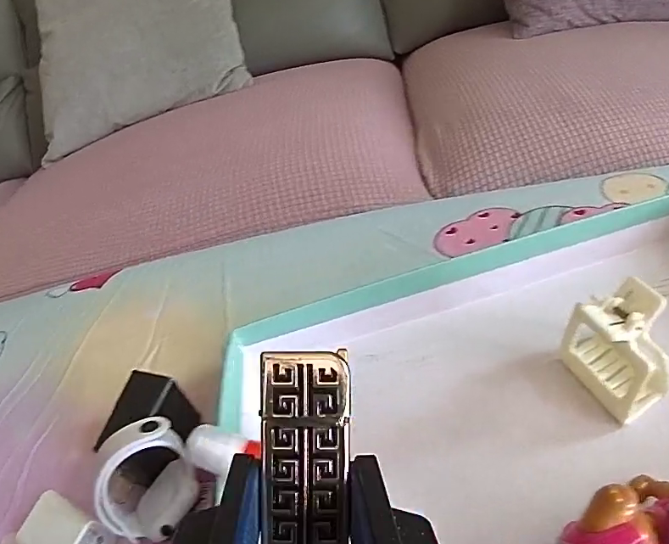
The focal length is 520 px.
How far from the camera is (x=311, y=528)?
0.107m

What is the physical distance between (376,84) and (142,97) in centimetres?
37.6

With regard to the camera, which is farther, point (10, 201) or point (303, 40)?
point (303, 40)

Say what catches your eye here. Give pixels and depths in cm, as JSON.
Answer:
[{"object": "patterned lighter", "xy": [304, 498], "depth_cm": 10.9}]

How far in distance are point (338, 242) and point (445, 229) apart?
0.248ft

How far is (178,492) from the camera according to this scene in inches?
8.56

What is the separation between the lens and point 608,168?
40.5 cm

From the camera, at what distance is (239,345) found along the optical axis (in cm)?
27.5

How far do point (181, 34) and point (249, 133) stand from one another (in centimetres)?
32.0

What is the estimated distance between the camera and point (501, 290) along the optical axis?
279mm

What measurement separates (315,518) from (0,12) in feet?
4.431

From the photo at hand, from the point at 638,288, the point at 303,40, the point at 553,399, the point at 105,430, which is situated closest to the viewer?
the point at 638,288

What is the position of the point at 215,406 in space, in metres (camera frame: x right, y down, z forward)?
(-0.066, 0.074, 0.277)

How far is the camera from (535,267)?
0.275 m

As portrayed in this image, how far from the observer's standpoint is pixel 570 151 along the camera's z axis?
16.70 inches

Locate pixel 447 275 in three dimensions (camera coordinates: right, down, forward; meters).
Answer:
(0.060, 0.001, 0.273)

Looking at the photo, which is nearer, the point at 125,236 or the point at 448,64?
the point at 125,236

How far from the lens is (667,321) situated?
0.229 meters
